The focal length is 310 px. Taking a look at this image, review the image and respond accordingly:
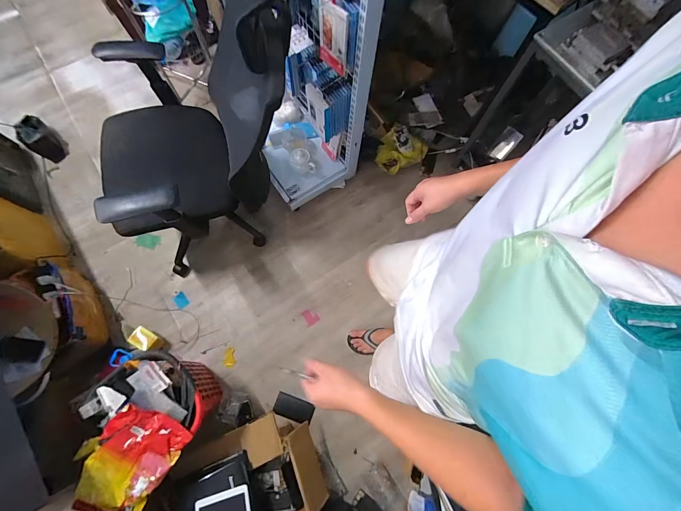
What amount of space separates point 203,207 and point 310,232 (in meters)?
0.535

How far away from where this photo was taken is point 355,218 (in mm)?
1582

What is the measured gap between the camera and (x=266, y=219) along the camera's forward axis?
1.567 m

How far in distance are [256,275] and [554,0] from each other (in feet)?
4.995

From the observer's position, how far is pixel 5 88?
171.8cm

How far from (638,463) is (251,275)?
144.3 cm

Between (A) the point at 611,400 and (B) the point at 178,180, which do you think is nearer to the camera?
(A) the point at 611,400

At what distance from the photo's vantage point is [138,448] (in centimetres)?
91.2

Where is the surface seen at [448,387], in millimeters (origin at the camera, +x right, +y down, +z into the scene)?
(176, 215, 503)

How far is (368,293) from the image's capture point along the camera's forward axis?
4.814ft

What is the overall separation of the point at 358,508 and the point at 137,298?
4.245 ft

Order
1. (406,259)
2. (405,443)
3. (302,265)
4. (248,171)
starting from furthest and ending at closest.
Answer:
(302,265) > (248,171) > (406,259) > (405,443)

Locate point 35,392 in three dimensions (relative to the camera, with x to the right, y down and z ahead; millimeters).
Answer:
(-1051, 473, 1063)

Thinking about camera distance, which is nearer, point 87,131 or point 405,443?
point 405,443

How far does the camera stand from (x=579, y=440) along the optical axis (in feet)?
0.606

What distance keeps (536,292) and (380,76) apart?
6.307 feet

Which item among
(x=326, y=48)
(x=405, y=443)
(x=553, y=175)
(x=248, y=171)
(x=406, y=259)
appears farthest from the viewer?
(x=248, y=171)

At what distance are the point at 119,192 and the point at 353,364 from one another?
3.870ft

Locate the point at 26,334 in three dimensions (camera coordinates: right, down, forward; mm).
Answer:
(-1110, 280, 1091)

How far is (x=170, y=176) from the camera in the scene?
1298 mm

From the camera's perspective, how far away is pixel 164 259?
1.462 m

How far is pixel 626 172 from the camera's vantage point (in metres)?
0.184

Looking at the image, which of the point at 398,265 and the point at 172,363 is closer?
the point at 398,265
